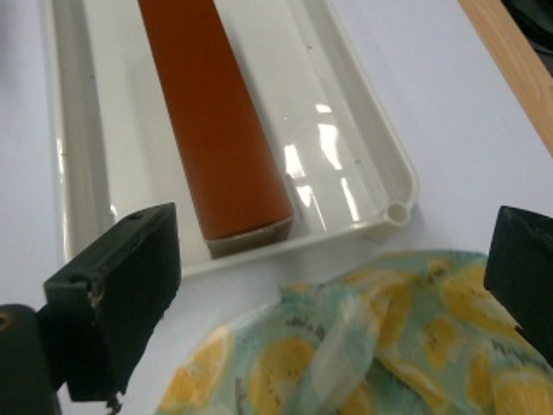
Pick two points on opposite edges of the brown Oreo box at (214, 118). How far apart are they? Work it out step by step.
Real span ≈ 4.6 cm
Endpoints: (175, 130), (253, 107)
Span in pixels = √((253 - 175)² + (130 - 107)²) = 81 px
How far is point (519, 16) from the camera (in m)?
1.322
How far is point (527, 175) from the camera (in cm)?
29.9
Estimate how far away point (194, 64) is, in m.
0.228
